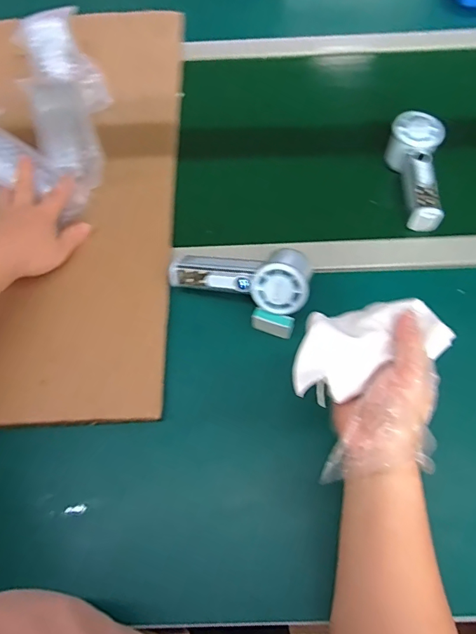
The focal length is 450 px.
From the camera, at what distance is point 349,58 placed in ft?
2.573

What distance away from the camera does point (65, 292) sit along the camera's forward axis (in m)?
0.521

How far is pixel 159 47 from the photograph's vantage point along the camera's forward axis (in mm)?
748

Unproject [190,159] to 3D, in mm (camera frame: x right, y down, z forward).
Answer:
(-68, -224, 638)

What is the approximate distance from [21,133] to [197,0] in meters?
0.480

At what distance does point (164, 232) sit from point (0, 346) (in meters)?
0.230

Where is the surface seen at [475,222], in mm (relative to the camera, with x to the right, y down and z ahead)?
(395, -159, 741)

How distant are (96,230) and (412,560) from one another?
18.86 inches

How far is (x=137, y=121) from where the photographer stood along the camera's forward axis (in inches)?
25.71

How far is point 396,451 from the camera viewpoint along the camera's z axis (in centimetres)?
33.1

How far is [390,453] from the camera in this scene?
0.331 meters

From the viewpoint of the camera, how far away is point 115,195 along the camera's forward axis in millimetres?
583

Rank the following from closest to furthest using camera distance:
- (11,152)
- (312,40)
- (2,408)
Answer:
(2,408)
(11,152)
(312,40)

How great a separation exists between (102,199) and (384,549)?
49.7 cm

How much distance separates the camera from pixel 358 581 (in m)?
0.345

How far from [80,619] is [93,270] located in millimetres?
355

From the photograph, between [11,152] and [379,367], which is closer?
[379,367]

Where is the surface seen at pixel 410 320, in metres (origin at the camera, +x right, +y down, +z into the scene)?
(0.141, 0.003, 0.364)

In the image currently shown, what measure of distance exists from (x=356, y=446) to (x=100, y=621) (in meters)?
0.220

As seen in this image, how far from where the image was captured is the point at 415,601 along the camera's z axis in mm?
323

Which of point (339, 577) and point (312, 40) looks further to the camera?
point (312, 40)

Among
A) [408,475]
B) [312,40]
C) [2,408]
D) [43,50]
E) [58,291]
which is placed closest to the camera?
[408,475]

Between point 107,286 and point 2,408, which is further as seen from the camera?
point 107,286
